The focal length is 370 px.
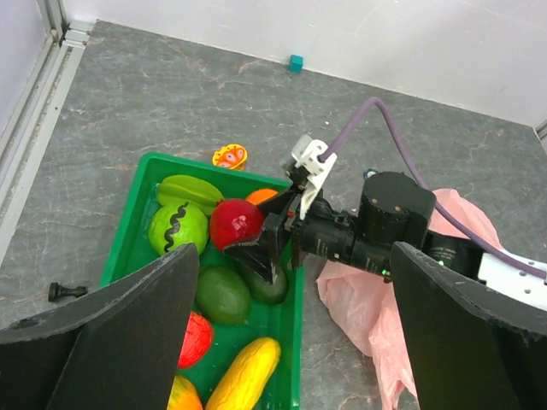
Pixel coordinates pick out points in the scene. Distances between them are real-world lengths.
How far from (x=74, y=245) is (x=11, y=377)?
1.663 ft

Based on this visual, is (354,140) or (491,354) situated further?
(354,140)

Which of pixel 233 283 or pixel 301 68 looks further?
pixel 301 68

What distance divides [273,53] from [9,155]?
512mm

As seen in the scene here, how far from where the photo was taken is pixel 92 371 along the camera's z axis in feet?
0.246

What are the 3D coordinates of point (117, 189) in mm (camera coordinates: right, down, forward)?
(-230, -23, 564)

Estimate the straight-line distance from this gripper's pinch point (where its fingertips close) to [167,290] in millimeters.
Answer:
54

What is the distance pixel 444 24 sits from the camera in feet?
2.391

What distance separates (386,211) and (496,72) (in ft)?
2.378

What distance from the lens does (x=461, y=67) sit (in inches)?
32.16

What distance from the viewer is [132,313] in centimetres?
9.2

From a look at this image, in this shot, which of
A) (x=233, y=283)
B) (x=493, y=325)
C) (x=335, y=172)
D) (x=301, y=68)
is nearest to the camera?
(x=493, y=325)

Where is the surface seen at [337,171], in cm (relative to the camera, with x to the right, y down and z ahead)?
(12.1, -6.4, 69.5)

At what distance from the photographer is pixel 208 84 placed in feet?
2.352

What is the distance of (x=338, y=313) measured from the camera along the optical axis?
1.660ft

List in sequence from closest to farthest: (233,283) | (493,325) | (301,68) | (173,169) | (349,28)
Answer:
(493,325) → (233,283) → (173,169) → (349,28) → (301,68)

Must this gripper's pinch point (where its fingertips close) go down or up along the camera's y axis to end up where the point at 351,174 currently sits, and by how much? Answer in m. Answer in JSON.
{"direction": "up", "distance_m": 0.077}

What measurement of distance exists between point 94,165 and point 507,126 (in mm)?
966

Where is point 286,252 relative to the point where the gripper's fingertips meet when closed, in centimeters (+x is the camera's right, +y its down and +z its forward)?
(1.1, 4.7, 36.7)

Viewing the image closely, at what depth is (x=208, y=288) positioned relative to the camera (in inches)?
18.25

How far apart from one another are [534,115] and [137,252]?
102.8 cm

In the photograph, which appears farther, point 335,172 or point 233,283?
point 335,172

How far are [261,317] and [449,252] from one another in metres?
0.271

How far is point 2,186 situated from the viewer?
1.809 feet

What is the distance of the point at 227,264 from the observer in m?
0.532

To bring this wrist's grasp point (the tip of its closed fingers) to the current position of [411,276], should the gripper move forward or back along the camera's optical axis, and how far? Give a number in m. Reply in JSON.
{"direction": "back", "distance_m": 0.029}

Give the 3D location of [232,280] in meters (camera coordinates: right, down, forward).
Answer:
(-0.051, 0.096, 0.476)
